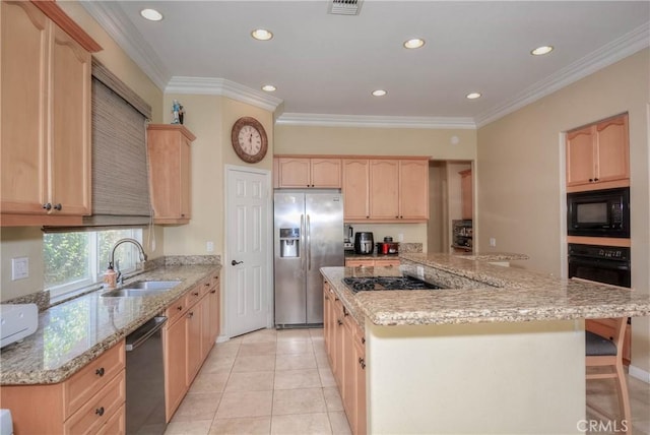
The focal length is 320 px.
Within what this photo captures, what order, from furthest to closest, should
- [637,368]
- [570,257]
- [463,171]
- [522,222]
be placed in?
1. [463,171]
2. [522,222]
3. [570,257]
4. [637,368]

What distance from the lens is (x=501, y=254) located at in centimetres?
296

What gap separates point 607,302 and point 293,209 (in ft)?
10.8

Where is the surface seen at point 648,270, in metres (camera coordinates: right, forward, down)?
(2.61, 2.58, 0.43)

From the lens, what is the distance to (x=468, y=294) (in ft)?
4.48

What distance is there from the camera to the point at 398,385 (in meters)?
1.29

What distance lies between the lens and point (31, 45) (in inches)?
53.2

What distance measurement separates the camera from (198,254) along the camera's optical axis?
3545 millimetres

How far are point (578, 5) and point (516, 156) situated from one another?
2069 millimetres

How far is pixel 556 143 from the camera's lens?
3.52 m

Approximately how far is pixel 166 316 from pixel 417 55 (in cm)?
305

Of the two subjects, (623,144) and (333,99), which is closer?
(623,144)

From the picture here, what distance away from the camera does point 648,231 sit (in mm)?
2576

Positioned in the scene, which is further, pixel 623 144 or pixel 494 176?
pixel 494 176

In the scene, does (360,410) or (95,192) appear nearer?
(360,410)

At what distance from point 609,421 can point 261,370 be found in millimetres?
2569

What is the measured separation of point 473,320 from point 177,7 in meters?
2.76

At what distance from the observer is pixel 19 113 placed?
1287mm

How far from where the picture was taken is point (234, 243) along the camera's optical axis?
3693 millimetres

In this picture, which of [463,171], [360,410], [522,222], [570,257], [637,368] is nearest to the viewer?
[360,410]

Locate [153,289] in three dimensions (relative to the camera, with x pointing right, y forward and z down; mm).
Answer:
(-1414, 2641, 592)

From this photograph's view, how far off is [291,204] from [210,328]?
67.6 inches

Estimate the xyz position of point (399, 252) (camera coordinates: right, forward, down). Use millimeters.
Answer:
(1124, 4812, 528)
